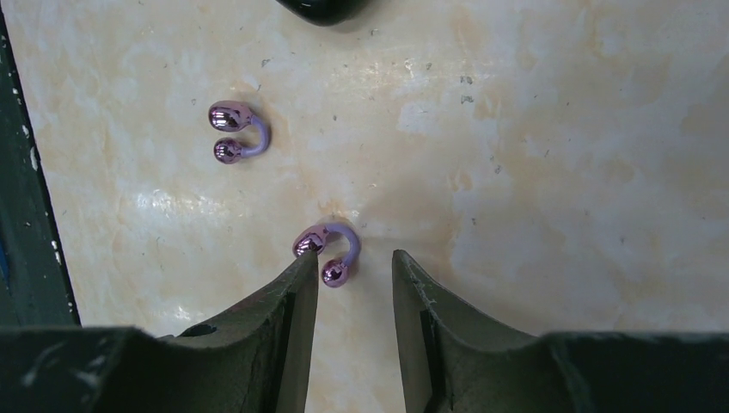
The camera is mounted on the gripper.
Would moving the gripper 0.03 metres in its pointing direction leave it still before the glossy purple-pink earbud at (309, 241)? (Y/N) N
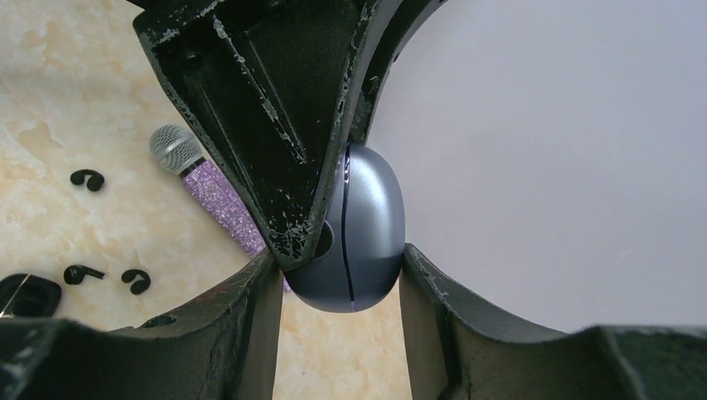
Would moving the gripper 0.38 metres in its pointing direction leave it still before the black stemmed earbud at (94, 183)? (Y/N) N
